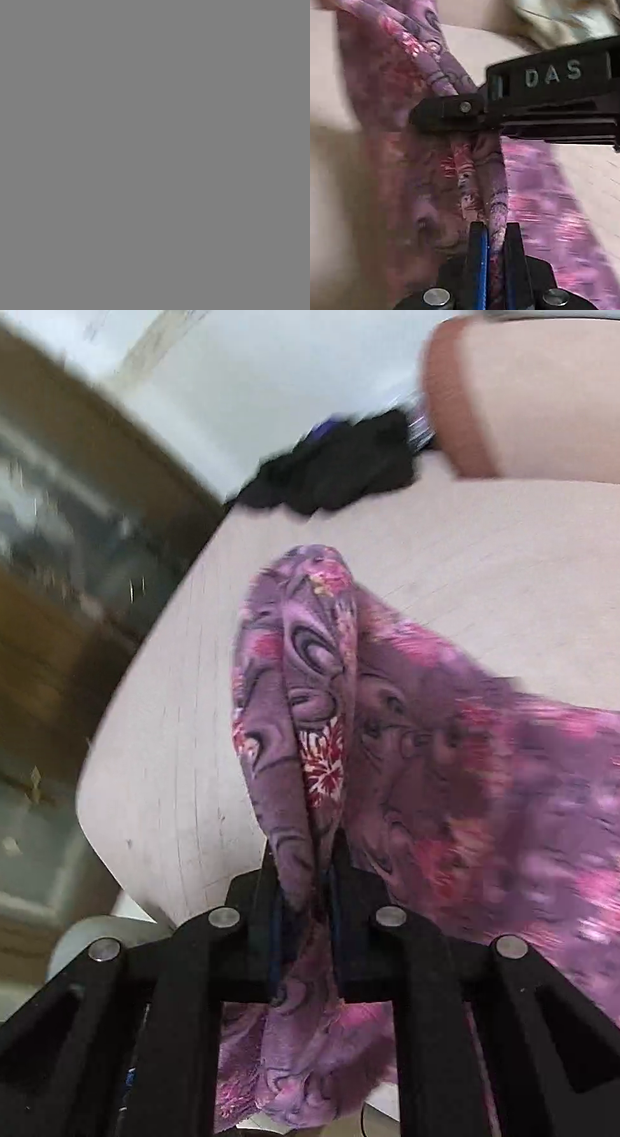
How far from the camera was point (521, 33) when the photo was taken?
709mm

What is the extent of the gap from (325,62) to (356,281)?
13.43 inches

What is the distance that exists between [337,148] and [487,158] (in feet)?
0.917

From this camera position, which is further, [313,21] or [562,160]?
[313,21]

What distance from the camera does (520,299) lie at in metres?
0.081

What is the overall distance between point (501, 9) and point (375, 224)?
590 millimetres

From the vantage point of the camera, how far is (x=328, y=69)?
0.458 meters

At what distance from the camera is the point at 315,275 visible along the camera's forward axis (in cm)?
26.6

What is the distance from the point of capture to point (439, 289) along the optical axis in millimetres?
83

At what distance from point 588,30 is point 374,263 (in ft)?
1.907

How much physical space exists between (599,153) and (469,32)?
0.362 metres

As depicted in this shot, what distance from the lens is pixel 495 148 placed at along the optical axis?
0.458 feet

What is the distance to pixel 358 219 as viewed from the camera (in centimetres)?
31.7

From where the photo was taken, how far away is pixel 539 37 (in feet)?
2.155

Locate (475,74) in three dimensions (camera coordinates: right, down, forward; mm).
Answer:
(17, -137, 548)

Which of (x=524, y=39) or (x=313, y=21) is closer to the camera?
(x=313, y=21)

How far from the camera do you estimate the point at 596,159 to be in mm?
473

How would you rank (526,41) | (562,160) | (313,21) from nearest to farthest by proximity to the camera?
(562,160)
(313,21)
(526,41)

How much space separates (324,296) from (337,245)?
2.12 inches

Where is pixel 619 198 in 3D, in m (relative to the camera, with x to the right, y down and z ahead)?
(0.215, 0.062, 0.426)

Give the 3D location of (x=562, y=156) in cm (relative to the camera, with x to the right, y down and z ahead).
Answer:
(13.8, 0.2, 45.7)

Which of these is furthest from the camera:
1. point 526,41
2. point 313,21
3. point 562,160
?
point 526,41
